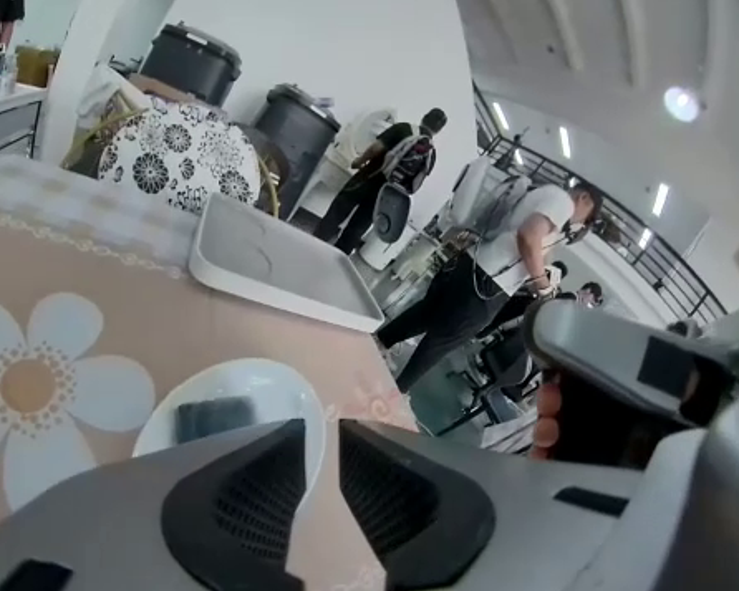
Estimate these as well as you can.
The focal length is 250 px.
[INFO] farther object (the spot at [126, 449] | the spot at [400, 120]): the spot at [400, 120]
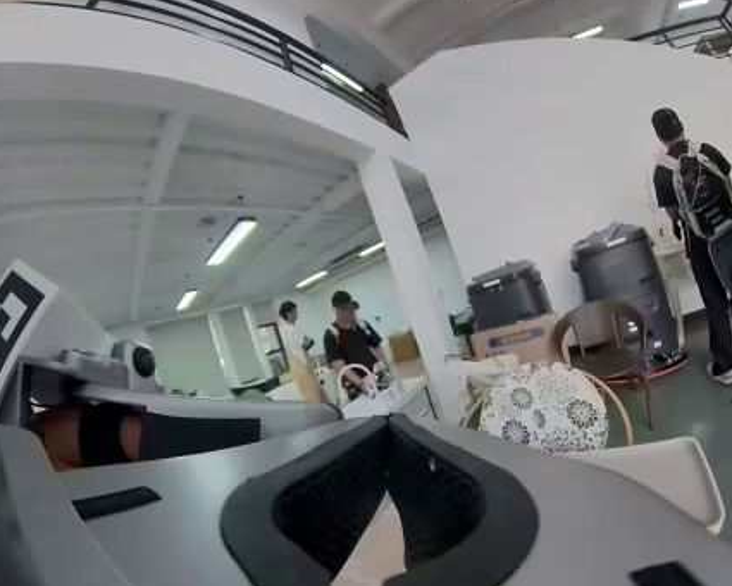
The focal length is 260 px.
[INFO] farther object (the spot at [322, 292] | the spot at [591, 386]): the spot at [322, 292]
